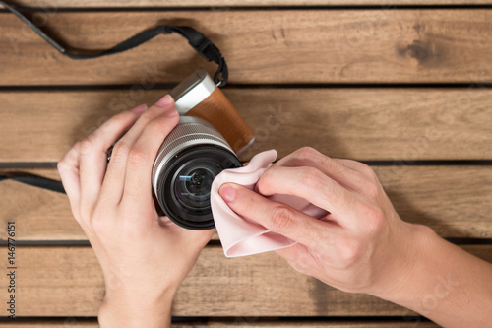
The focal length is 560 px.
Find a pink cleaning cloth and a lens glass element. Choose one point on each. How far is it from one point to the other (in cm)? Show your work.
Pink cleaning cloth: pixel (247, 229), depth ≈ 41.0 cm
Lens glass element: pixel (195, 183), depth ≈ 43.4 cm
Gap in the image plane ≈ 5.1 cm
Depth gap = 43.4 − 41.0 = 2.4 cm
Distance = √(gap in the image plane² + depth gap²) = √(5.1² + 2.4²) = 5.6 cm
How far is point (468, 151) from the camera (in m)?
0.540
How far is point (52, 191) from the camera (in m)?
0.535
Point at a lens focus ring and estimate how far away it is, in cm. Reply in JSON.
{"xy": [184, 141], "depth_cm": 41.9}
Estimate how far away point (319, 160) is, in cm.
41.3
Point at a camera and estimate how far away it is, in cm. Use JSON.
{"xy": [197, 152], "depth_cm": 40.9}
